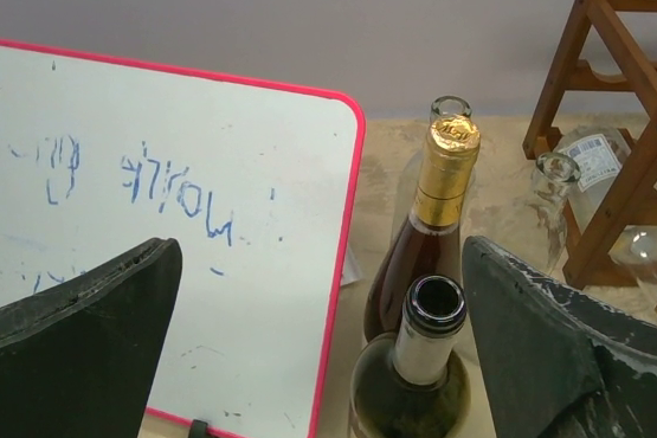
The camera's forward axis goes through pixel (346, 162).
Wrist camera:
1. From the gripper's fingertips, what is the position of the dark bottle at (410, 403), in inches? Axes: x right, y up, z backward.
(1.7, -4.3, -5.4)
